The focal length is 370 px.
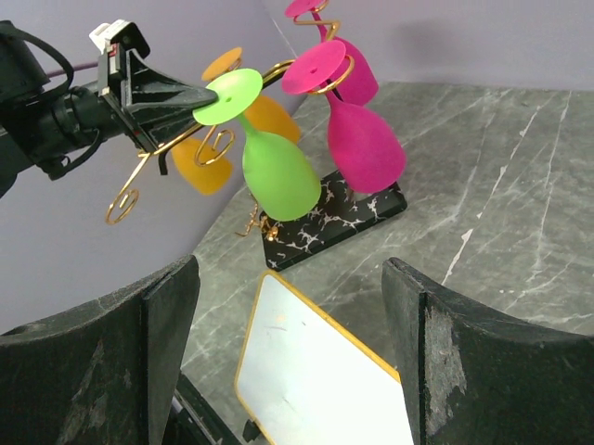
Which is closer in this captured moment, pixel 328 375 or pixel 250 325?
pixel 328 375

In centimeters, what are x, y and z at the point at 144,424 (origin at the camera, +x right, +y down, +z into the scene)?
(-4.1, 5.3, 9.4)

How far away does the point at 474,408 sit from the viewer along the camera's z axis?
74 mm

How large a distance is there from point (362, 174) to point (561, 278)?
268mm

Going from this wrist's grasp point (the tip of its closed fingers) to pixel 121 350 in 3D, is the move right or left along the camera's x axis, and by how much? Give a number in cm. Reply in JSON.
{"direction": "left", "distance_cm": 3.8}

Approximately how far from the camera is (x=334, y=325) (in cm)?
39.0

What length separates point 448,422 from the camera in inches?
3.37

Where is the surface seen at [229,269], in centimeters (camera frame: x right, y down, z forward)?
(-14.5, 9.7, 71.3)

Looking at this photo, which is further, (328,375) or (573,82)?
(573,82)

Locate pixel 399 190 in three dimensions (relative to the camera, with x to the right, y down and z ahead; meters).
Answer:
(0.155, -0.048, 0.591)

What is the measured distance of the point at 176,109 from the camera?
352 millimetres

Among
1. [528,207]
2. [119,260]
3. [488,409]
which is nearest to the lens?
[488,409]

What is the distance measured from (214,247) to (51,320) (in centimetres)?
70.4

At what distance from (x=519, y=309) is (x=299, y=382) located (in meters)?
0.278

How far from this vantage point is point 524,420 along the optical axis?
0.204 ft

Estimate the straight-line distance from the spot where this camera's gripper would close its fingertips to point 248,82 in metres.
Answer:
0.255

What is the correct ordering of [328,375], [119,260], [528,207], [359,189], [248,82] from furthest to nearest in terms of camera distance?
[119,260] > [528,207] > [359,189] > [328,375] > [248,82]

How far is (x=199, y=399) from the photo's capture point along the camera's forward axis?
59.3 cm

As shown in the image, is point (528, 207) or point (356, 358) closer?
point (356, 358)

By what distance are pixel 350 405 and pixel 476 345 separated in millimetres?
343

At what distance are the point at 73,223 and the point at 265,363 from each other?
444 mm

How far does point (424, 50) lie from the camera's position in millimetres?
655

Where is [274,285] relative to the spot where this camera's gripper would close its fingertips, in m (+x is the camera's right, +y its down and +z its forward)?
(-0.035, 0.066, 0.316)

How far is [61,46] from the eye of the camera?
1.860ft

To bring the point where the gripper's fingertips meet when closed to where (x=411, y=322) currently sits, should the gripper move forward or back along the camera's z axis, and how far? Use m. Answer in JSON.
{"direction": "back", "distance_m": 0.038}

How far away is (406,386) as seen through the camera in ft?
0.382

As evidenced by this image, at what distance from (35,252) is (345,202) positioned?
0.543m
